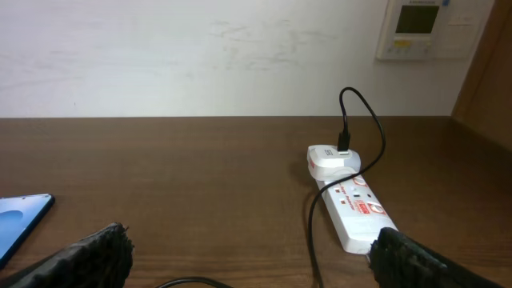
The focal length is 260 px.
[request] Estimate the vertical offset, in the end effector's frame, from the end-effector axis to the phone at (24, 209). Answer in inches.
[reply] You'd move 5.6 in down.
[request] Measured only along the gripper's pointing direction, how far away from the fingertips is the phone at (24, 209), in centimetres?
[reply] About 19.0 cm along the axis.
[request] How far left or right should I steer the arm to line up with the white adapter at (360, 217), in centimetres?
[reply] Something like 12.6 cm to the right.
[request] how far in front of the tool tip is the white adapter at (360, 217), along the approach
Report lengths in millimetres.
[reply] Roughly 173 mm.
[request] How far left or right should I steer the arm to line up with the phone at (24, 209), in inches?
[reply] Just about 11.6 in to the left.
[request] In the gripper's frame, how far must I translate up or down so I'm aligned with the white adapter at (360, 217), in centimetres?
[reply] It's 13.7 cm down in the gripper's frame.
